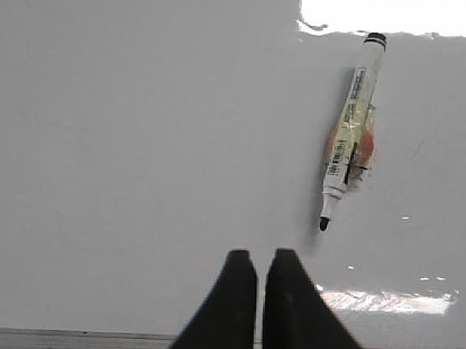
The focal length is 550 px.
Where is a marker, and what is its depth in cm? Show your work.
Position in the image: (356, 110)
Edge pixels: (320, 227), (380, 33)
Size in pixels = sqrt((380 - 320)^2 + (227 - 33)^2) = 203 px
True size ≈ 13.5 cm
Distance from the camera = focal length * true size / size in pixels = 550 * 13.5 / 203 = 36.6 cm
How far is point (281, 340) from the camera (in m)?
0.09
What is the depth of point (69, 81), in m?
0.37
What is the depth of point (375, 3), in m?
0.41
